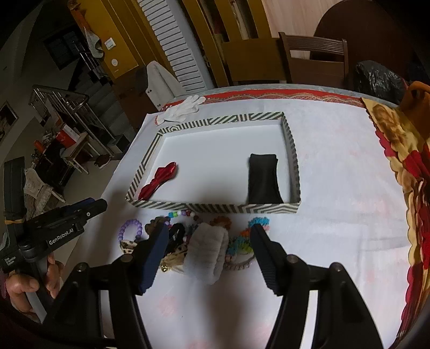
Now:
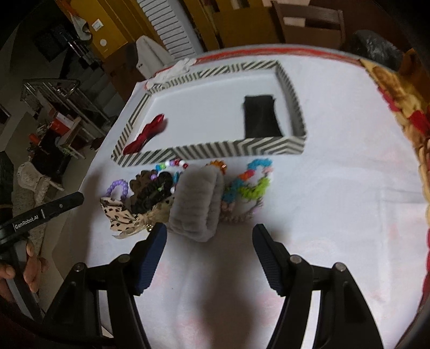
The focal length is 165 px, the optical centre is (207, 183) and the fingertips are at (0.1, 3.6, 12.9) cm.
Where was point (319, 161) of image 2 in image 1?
[310, 219]
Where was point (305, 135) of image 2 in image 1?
[299, 202]
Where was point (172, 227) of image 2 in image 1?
[184, 270]
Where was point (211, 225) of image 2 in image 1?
[217, 272]
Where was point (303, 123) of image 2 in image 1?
[299, 189]
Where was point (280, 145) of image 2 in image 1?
[278, 209]
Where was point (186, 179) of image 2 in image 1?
[198, 236]
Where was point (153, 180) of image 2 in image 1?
[167, 229]
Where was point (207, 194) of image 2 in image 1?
[215, 251]
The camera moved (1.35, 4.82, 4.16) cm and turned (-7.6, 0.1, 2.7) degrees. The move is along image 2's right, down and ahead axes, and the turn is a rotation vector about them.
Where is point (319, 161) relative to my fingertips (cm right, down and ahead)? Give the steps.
Same point in image 1: (310, 219)
Lens distortion: too large to triangulate
Depth ≈ 17.8 cm
Right of the camera ≈ 14.6 cm
Down from the camera ≈ -2.9 cm
From the fingertips = (right, down, depth) - fingertips = (14.6, -2.9, 17.8) - (0.1, 3.6, 12.9) = (14.5, -6.5, 4.9) cm
If I closed now, would that point be between the fingertips? no
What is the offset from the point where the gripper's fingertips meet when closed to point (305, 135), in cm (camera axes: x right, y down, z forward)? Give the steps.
Same point in image 1: (299, 202)
Lens distortion: too large to triangulate
Depth ≈ 16.0 cm
Right of the camera ≈ 11.3 cm
Down from the camera ≈ -5.6 cm
From the fingertips = (right, down, depth) - fingertips = (11.3, -5.6, 16.0) - (0.1, 3.6, 12.9) = (11.2, -9.2, 3.1) cm
If I closed now, would that point be between the fingertips? no
